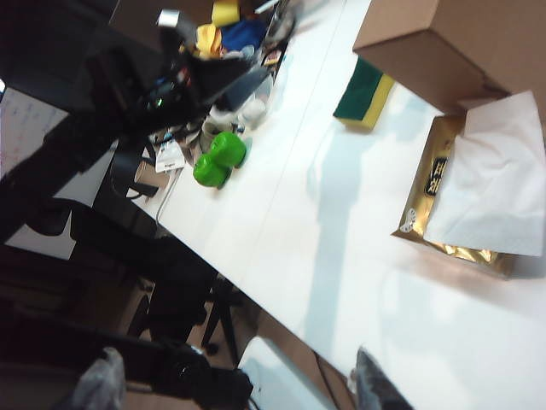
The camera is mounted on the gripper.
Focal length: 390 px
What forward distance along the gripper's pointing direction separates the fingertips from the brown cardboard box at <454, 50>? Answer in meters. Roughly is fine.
0.24 meters.

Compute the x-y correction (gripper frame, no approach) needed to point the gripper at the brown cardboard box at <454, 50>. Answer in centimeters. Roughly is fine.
13 centimeters right / 3 centimeters up.

